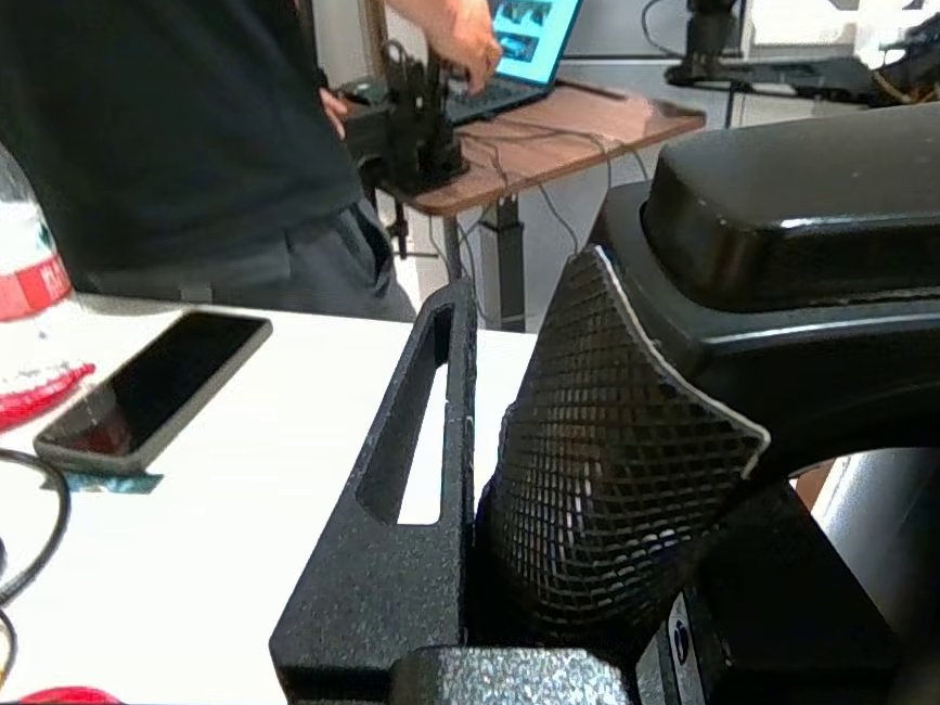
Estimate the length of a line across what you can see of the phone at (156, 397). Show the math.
Actual span ~ 16.9 cm
Edge pixels: (68, 470), (255, 316)
Span in the image = sqrt((255 - 68)**2 + (470 - 316)**2) = 242 px
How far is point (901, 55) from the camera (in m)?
1.054
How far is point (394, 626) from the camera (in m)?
0.068
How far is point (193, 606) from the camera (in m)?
0.328
